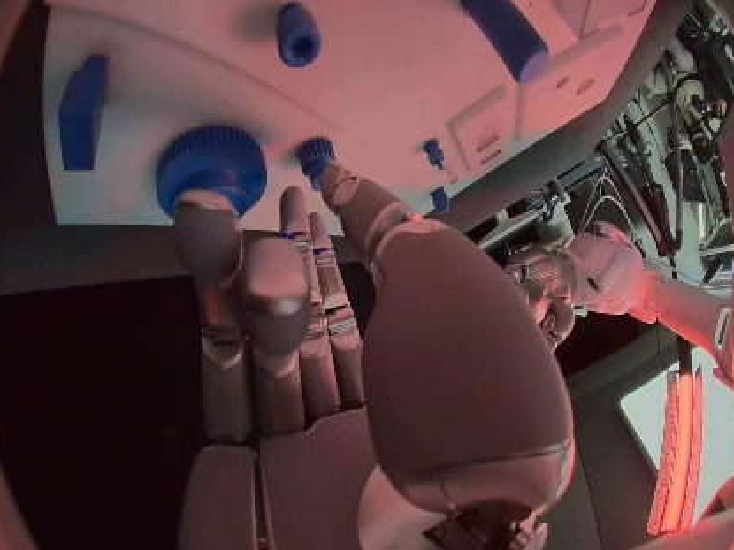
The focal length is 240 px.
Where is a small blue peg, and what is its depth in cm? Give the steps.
Pixel: (317, 158)
Opposite edges: (302, 171), (334, 155)
Span in the image = √((334 - 302)² + (171 - 155)²) = 36 px
True span ≈ 2.0 cm
Depth = focal length · true span / span in the image = 240 · 2.0 / 36 = 13.3 cm
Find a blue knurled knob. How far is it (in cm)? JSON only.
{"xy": [209, 167], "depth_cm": 9.3}
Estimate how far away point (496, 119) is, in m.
0.177
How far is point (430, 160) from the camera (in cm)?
18.9
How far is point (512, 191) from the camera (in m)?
0.492
